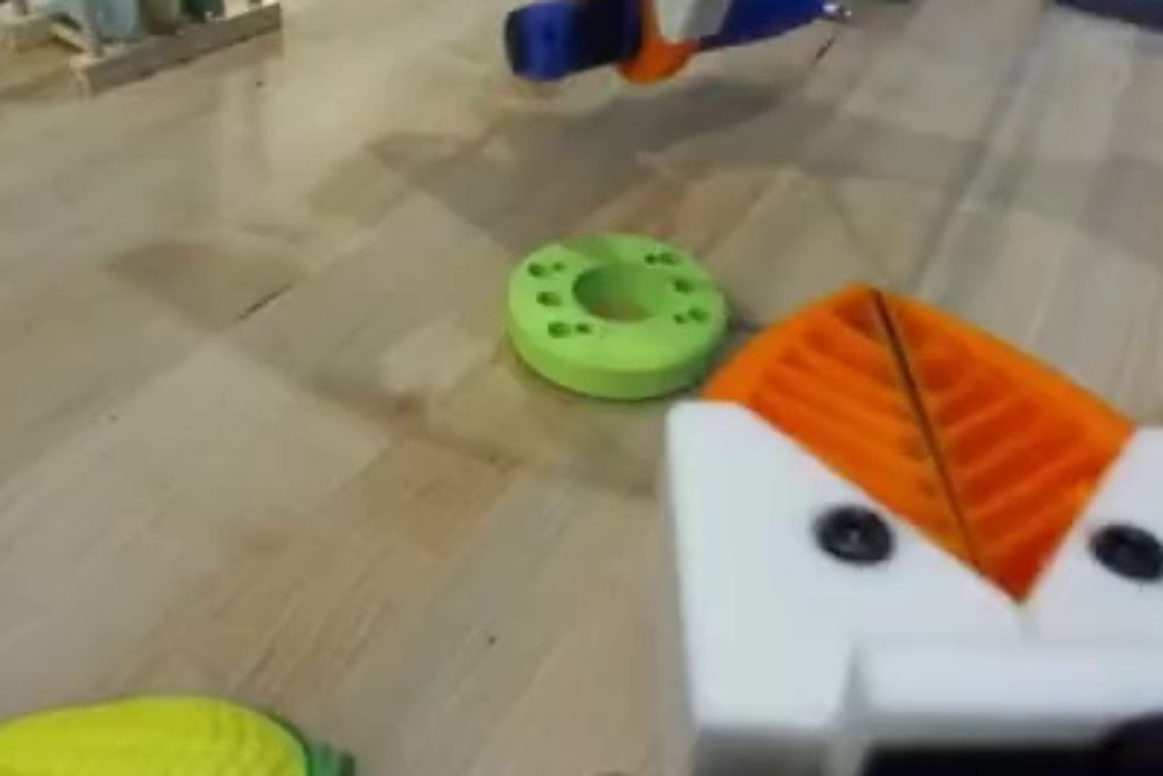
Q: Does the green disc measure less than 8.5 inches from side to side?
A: Yes.
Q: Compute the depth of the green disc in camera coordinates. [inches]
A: Depth: 17.6 inches.
